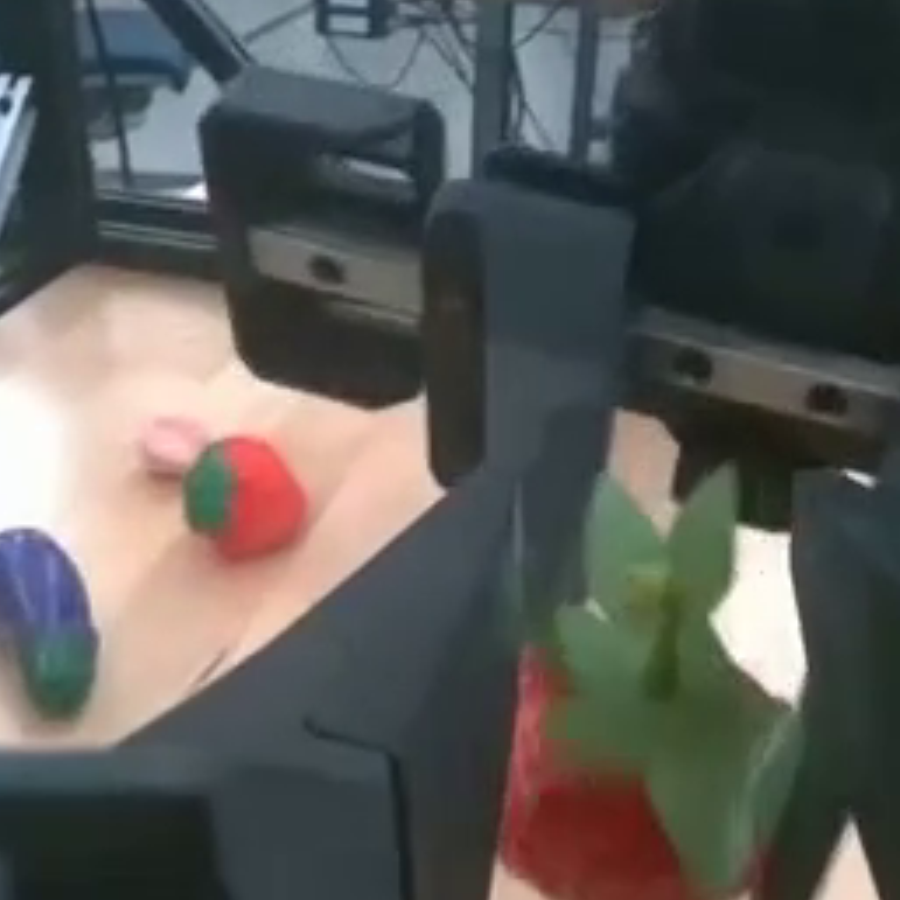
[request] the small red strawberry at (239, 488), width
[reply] 4.8 cm
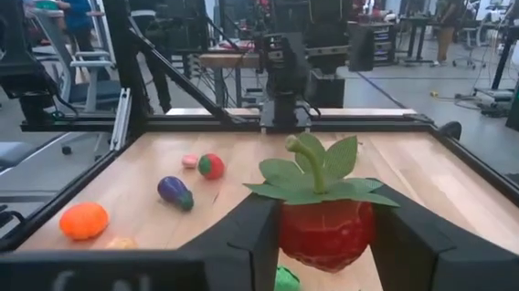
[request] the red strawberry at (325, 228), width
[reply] 2.8 cm
